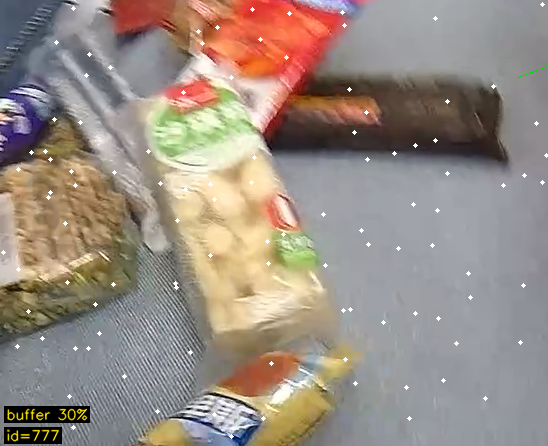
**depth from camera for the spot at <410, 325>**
Approximately 20.5cm

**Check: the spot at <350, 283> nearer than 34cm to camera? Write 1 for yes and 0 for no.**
1

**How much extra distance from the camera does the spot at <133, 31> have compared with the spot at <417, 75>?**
Approximately 7.0cm

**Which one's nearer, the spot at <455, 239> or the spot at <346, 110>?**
The spot at <455, 239>

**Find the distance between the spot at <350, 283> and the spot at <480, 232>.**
Approximately 5.9cm

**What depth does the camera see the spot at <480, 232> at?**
Approximately 23.3cm

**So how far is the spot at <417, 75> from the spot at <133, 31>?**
Approximately 18.2cm

